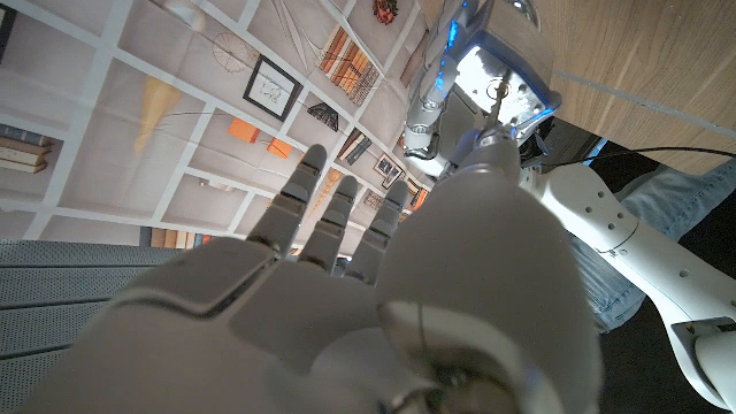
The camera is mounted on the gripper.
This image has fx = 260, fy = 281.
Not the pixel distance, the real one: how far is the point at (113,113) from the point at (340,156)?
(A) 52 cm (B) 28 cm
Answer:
(A) 52 cm
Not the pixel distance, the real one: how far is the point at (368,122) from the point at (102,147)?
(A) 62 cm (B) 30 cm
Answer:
(A) 62 cm
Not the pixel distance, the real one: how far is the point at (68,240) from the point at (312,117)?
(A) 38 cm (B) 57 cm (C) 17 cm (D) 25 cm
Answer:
(B) 57 cm
